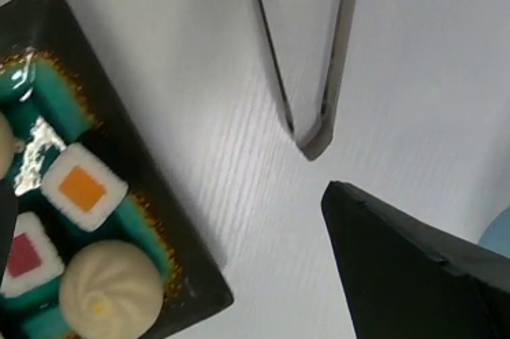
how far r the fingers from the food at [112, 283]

Around 15.2cm

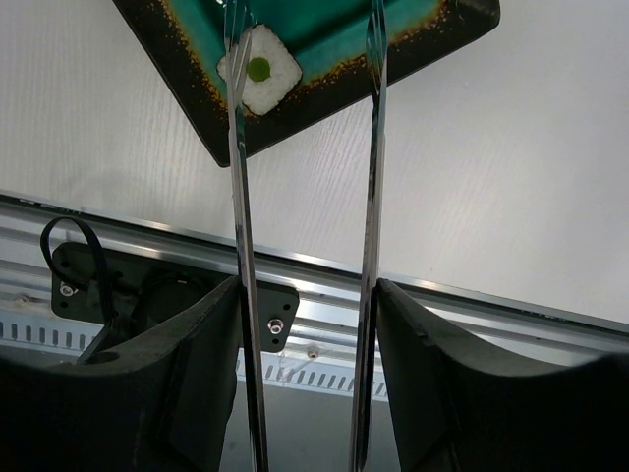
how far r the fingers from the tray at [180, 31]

Around 18.5cm

